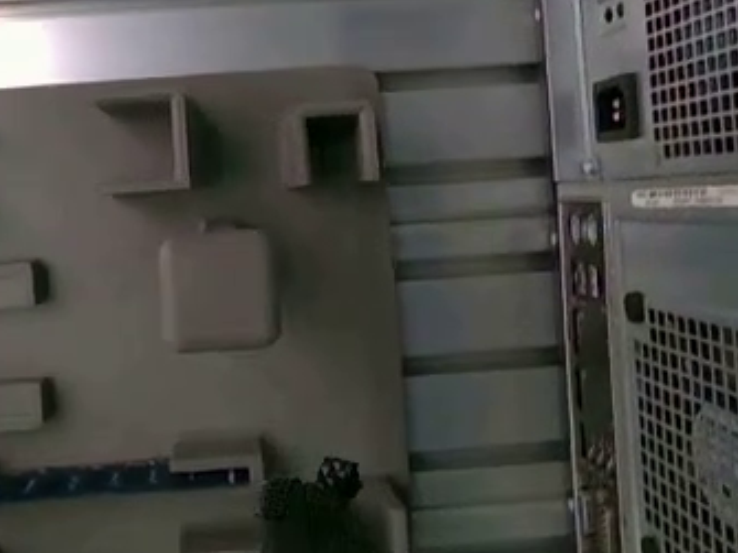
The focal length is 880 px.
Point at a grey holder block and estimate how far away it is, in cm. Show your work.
Pixel: (329, 139)
Endpoints: (282, 148), (377, 140)
Size in pixels = √((377 - 282)² + (148 - 140)²) = 95 px
True size ≈ 3.5 cm
Distance = focal length · true size / size in pixels = 880 · 3.5 / 95 = 32.4 cm
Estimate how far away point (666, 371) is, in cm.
27.4
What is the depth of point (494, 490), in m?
0.360
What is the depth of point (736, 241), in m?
0.230
